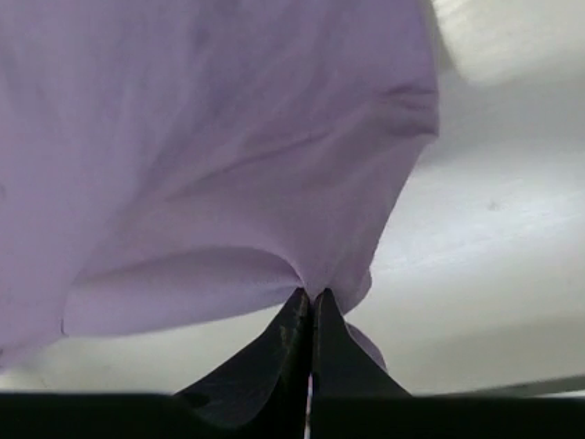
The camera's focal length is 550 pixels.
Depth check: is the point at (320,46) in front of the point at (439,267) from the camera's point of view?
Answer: yes
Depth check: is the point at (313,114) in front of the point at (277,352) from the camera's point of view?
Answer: no
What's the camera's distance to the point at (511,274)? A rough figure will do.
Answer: That's 12 inches.
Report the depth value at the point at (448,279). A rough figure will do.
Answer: The camera is 13 inches from the point at (448,279).
